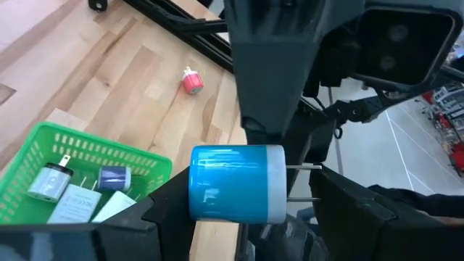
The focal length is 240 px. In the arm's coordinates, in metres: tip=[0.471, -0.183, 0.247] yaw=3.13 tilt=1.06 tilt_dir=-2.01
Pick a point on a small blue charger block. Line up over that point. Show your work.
Small blue charger block: at (237, 177)
Spot straight below the gripper: (119, 240)
Offset right in the image ≈ -0.024 m, after correcting for the viewing angle (in raw pixels, the point is right of the landing spot)
Offset up in the image ≈ -0.013 m, after correcting for the viewing angle (in raw pixels, the point is above the landing spot)
Image right, in the arm's axes = (cos(yaw), sin(yaw)) = (cos(3.13), sin(3.13)) = (-1.000, 0.012)
Image up, in the arm's axes = (-sin(yaw), cos(yaw)) = (-0.012, -1.000)
Move = offset right · image right + offset up · image up = -0.024 · (-1.000, 0.012) + (-0.013) · (-0.012, -1.000) = (0.024, 0.013) m
New position = tip + move = (0.471, -0.183) + (0.024, 0.013) = (0.495, -0.170) m
Distance to move = √(0.024² + 0.013²) = 0.027 m
Lined up before moving (within 0.02 m)? 0.027 ≥ 0.02, so no
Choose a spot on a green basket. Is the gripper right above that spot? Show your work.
Green basket: at (54, 141)
Spot straight below the gripper: (119, 240)
Offset right in the image ≈ -0.101 m
Offset up in the image ≈ 0.092 m
Image right, in the arm's axes = (cos(yaw), sin(yaw)) = (cos(3.13), sin(3.13)) = (-1.000, 0.012)
Image up, in the arm's axes = (-sin(yaw), cos(yaw)) = (-0.012, -1.000)
Move = offset right · image right + offset up · image up = -0.101 · (-1.000, 0.012) + 0.092 · (-0.012, -1.000) = (0.100, -0.093) m
New position = tip + move = (0.471, -0.183) + (0.100, -0.093) = (0.571, -0.276) m
Distance to move = √(0.100² + (-0.093)²) = 0.137 m
Lined up (within 0.02 m)? 0.137 ≥ 0.02, so no
